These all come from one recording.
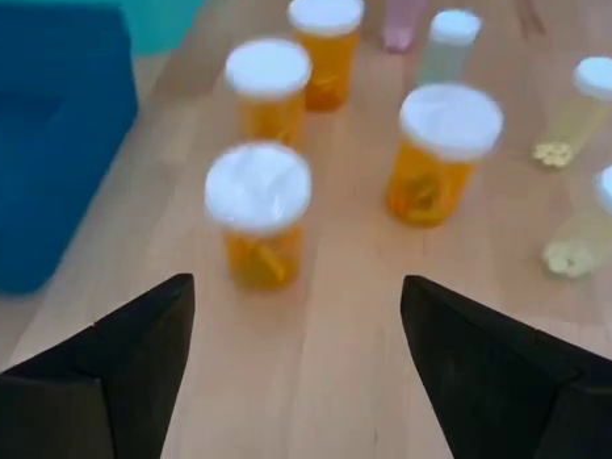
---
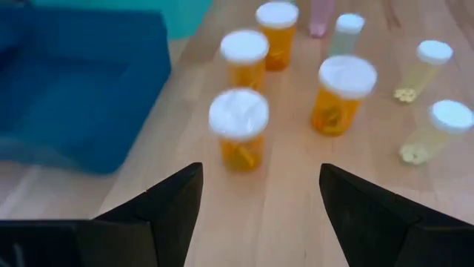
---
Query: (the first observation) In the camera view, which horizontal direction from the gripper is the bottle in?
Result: Right.
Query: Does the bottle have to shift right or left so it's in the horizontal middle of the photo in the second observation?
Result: Left.
